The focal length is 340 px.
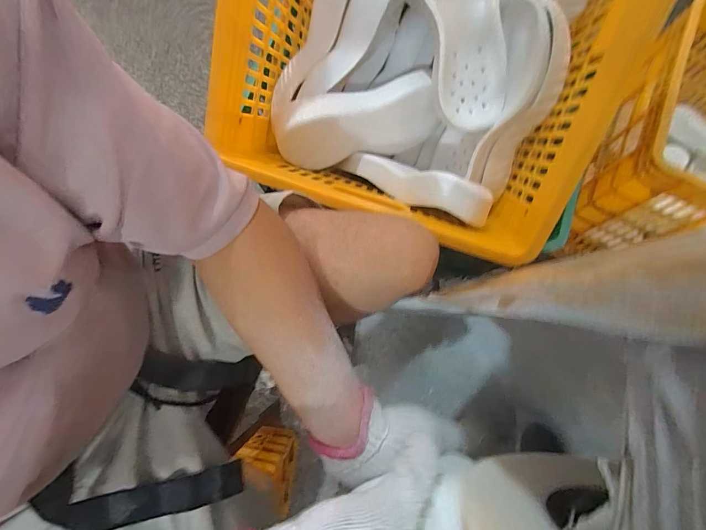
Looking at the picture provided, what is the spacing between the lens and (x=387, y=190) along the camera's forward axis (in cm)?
56.0

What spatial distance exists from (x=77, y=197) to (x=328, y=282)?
0.20m

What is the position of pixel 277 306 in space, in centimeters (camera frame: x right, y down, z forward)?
(-6.3, 3.4, 27.9)

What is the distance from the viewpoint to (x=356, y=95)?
538 mm

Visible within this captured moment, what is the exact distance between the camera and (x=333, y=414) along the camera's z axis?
10.84 inches

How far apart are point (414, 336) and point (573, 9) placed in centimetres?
58.4

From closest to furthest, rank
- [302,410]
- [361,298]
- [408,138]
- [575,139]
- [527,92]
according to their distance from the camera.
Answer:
[302,410] < [361,298] < [575,139] < [527,92] < [408,138]

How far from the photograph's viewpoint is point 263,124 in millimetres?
554

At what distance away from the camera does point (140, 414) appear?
332 millimetres

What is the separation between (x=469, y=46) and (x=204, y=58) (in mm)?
893

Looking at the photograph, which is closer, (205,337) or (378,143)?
(205,337)

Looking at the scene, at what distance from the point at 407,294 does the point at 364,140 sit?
32.6cm

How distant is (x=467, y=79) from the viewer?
529 millimetres

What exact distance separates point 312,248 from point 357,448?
0.18 metres

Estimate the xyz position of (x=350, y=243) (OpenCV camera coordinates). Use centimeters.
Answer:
(-0.2, -2.1, 32.4)

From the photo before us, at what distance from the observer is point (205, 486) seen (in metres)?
0.35

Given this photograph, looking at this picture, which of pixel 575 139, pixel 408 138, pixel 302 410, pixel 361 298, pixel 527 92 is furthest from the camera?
pixel 408 138

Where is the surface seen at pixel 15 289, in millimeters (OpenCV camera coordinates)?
(-169, 12, 168)

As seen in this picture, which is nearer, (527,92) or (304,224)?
(304,224)

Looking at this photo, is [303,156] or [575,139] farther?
[303,156]

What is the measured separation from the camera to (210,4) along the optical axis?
109.8 cm

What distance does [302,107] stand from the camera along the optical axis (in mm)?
494
